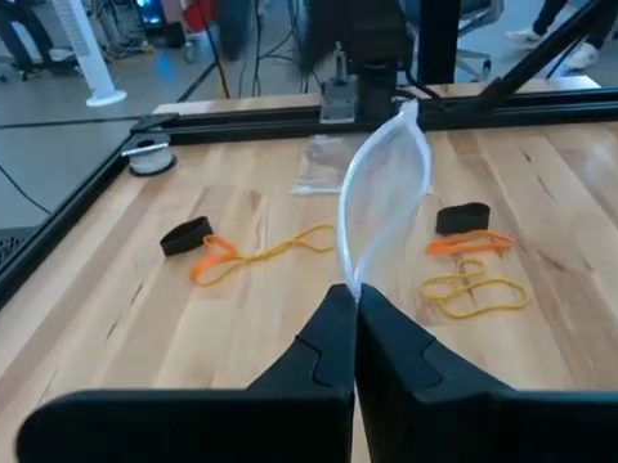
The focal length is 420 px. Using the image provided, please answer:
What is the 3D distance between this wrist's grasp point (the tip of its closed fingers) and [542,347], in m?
0.255

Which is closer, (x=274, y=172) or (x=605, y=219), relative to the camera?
(x=605, y=219)

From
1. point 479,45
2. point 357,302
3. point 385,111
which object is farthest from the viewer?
point 479,45

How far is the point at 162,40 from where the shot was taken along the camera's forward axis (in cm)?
416.7

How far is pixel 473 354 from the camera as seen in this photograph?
0.986 ft

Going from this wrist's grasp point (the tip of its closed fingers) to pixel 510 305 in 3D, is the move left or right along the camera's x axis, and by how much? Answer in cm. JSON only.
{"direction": "right", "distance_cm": 15.0}

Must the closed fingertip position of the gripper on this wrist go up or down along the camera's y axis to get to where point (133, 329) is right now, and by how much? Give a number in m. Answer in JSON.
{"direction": "down", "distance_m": 0.064}

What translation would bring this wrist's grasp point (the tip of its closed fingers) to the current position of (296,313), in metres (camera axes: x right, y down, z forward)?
(-0.022, 0.048, 0.242)

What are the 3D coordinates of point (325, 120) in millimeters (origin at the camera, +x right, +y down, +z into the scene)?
(24, -163, 612)

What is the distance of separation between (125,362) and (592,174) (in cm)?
51.6

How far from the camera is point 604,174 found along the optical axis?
46.3 centimetres

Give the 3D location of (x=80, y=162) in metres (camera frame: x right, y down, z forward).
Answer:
(-1.338, -0.404, 2.459)

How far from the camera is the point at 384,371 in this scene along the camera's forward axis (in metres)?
0.071

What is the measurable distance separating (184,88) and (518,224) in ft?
11.105

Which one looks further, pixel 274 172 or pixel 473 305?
pixel 274 172

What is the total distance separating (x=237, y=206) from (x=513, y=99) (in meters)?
0.430

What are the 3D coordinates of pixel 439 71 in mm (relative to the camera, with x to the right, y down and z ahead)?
(292, -358, 926)

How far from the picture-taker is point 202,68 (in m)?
3.728

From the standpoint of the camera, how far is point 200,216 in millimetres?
484

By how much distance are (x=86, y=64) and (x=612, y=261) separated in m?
3.535

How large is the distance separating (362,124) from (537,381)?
1.368 feet

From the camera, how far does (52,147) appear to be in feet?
8.807

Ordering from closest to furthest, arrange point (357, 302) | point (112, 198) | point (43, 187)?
1. point (357, 302)
2. point (112, 198)
3. point (43, 187)

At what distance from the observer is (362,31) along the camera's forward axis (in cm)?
51.3

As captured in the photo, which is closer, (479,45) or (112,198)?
(112,198)

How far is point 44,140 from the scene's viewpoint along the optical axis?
2.801 m

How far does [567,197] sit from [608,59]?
3258mm
